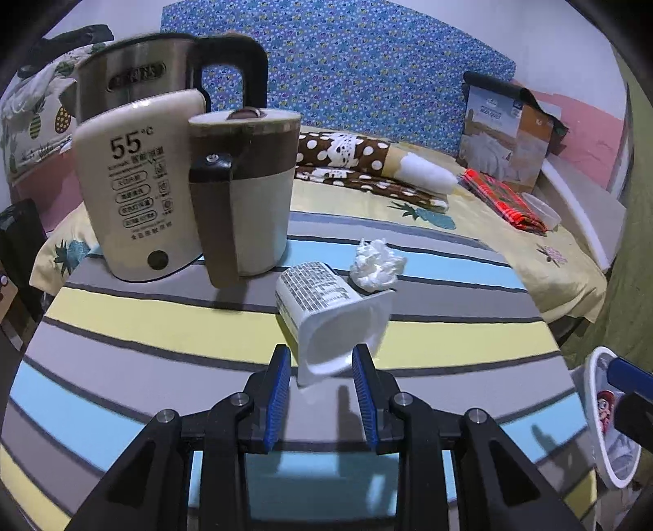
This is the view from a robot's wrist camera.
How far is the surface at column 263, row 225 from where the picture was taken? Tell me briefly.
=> About 0.186 m from the camera.
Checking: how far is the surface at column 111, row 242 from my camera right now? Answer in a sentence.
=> It's 0.163 m away.
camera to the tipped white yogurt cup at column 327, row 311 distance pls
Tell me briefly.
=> Roughly 0.131 m.
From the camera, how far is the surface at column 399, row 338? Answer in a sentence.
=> The camera is 0.191 m from the surface at column 399, row 338.
